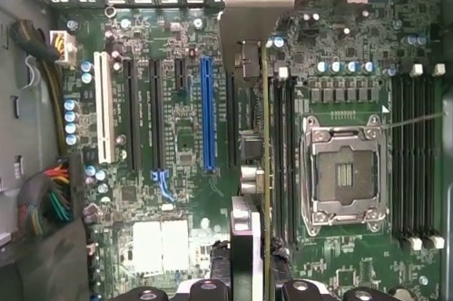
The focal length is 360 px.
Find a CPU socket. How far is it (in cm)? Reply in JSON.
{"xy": [343, 168], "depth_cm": 30.7}
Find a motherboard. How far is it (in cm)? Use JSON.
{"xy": [355, 68], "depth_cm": 29.7}
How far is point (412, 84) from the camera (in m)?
0.305
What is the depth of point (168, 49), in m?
0.291
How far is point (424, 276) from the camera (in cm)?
32.1
